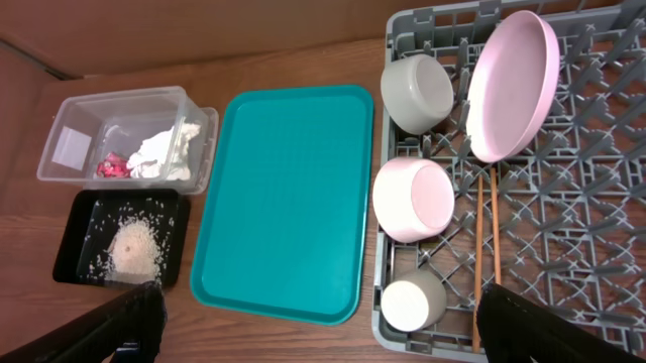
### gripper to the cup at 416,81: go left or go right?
Right

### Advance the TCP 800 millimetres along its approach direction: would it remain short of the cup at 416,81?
Nope

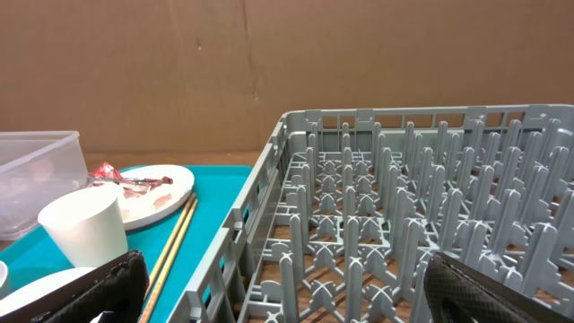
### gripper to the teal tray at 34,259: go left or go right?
Left

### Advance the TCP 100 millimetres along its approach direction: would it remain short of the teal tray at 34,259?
Yep

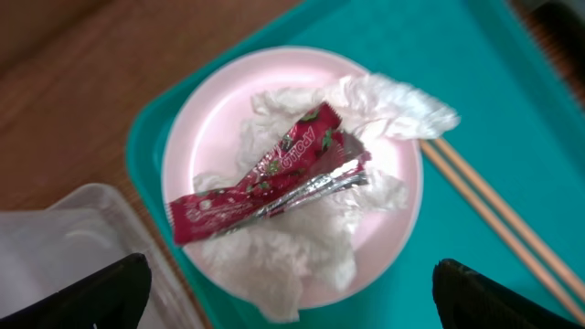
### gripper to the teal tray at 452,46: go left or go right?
Right

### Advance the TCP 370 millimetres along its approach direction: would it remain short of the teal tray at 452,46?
Nope

